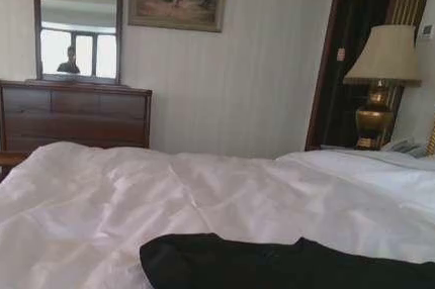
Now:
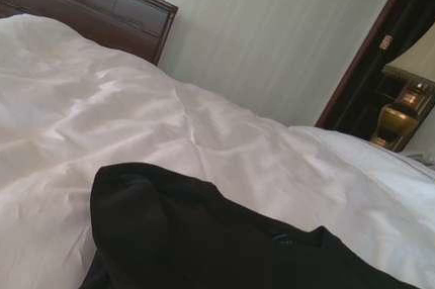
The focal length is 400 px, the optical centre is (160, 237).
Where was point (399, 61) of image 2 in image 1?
[353, 71]
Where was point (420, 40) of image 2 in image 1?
[365, 49]
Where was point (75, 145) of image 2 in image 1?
[116, 236]
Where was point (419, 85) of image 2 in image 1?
[379, 84]
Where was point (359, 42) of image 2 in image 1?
[318, 63]
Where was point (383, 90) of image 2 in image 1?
[356, 94]
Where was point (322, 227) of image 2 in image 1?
[302, 238]
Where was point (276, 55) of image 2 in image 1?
[249, 97]
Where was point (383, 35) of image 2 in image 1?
[336, 50]
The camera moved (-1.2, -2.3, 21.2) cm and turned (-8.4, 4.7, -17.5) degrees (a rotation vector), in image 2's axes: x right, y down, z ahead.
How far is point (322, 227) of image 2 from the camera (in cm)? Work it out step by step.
Same point in image 1: (302, 238)
Lens distortion: small
Corrected for the turn = (302, 238) rotated by (8.4, -4.7, 17.5) degrees = (269, 218)
Disparity in x = 269 - 322 = -53 px
Pixels from centre = 269 - 160 = 109 px
Depth = (focal length × move right - pixels from centre × move ahead) / disparity = (400 × (-1.2) - 109 × 21.2) / (-53) = (-480 - 2310.8) / (-53) = -2790.8 / (-53) = 52.7 cm
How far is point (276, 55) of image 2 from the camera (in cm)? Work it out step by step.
Same point in image 1: (249, 97)
Lens distortion: small
Corrected for the turn = (249, 97) rotated by (8.4, -4.7, 17.5) degrees = (268, 62)
Disparity in x = 268 - 276 = -8 px, too small to triangulate
Depth ≈ 327.7 cm
